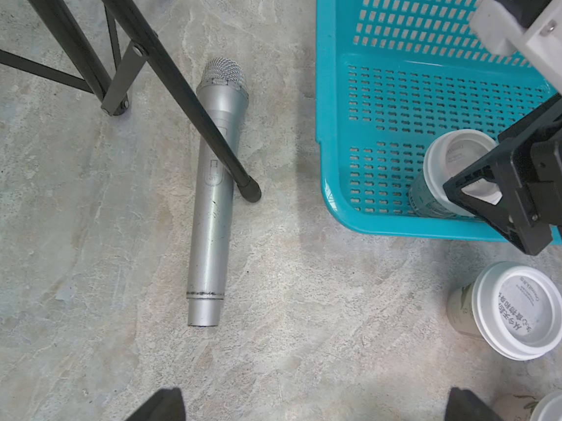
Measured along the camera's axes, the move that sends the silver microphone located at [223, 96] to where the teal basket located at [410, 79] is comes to 7.7in to the right, 1.8in up and 3.4in forward.
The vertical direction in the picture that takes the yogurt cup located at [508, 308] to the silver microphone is up.
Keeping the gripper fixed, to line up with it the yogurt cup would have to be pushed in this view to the left.
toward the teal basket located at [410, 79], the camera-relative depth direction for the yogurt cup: farther
